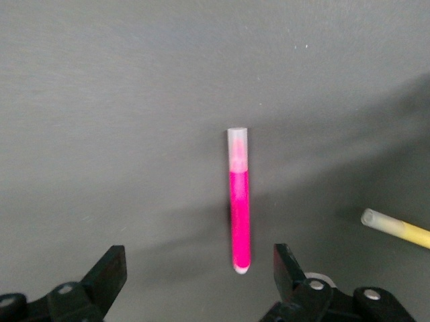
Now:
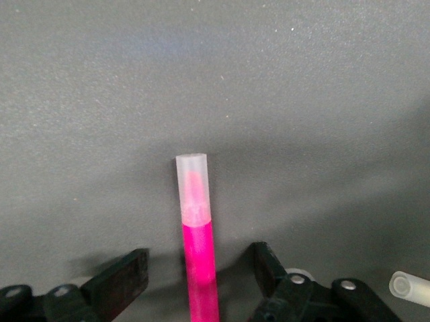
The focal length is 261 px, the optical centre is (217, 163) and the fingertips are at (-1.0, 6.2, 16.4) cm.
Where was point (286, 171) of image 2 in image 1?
[297, 140]
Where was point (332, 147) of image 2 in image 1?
[329, 125]
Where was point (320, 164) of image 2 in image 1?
[320, 136]
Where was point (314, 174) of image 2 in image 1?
[316, 143]
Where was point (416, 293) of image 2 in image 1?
[376, 222]
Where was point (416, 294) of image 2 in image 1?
[376, 223]
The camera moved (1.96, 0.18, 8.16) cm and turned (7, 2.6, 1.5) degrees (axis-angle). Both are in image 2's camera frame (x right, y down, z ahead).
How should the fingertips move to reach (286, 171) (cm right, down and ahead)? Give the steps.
Same point in image 1: (297, 140)
Lens distortion: small
With the camera's turn undone = (297, 140) rotated by (-7, -2.6, -1.5) degrees = (284, 170)
Parallax in x = 284 - 286 = -2 px, too small to triangulate
Estimated depth ≈ 14.6 cm
Right of the camera = (x - centre x) * depth / focal length = (286 - 217) * 14.6 / 261 = 3.9 cm
Down from the camera = (y - centre y) * depth / focal length = (171 - 163) * 14.6 / 261 = 0.4 cm
Offset = (right, down, depth) - fingertips = (3.9, 0.4, 14.6) - (-1.0, 6.2, 16.4) = (4.9, -5.8, -1.8) cm
Would the fingertips close on that exact spot? no
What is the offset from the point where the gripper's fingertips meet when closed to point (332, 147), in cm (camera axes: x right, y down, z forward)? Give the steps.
Same point in image 1: (329, 125)
Lens distortion: small
With the camera's turn undone = (329, 125) rotated by (-7, -2.6, -1.5) degrees = (314, 155)
Parallax in x = 314 - 332 = -18 px
Pixels from centre = 314 - 217 = 97 px
Depth = (focal length * move right - pixels from centre * move ahead) / parallax = (261 * 1.96 - 97 * 8.16) / (-18) = (511.56 - 791.52) / (-18) = -279.96 / (-18) = 15.6 cm
Right of the camera = (x - centre x) * depth / focal length = (332 - 217) * 15.6 / 261 = 6.9 cm
Down from the camera = (y - centre y) * depth / focal length = (147 - 163) * 15.6 / 261 = -1.0 cm
Offset = (right, down, depth) - fingertips = (6.9, -1.0, 15.6) - (-1.0, 6.2, 16.4) = (7.9, -7.2, -0.8) cm
Would the fingertips close on that exact spot? no
